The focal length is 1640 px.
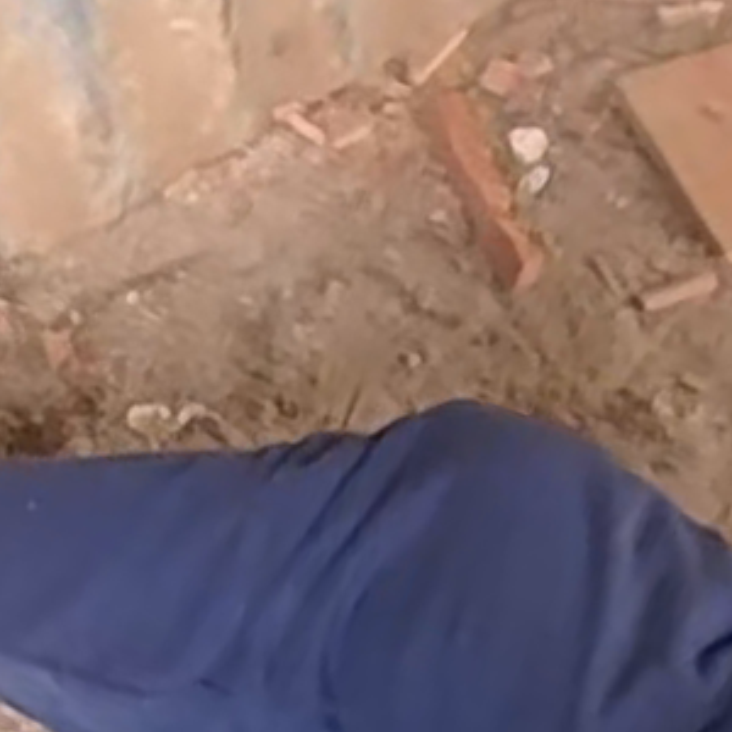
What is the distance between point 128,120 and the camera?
2.836ft

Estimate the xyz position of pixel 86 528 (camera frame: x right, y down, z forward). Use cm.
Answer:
(-10.7, 6.2, 62.4)

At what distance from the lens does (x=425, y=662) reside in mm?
491

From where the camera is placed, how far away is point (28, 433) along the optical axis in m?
0.841

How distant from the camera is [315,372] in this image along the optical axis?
0.864 meters

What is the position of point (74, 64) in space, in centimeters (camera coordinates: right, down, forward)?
(-14.8, -15.3, 82.0)

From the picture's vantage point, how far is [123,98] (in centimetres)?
85.3

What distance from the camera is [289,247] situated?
2.976 feet

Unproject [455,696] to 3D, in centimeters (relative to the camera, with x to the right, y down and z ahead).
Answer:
(2.6, 9.7, 48.9)

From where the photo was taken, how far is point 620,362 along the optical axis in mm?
870

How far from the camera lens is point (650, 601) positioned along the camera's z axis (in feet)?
1.579

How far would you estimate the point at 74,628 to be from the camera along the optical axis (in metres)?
0.612
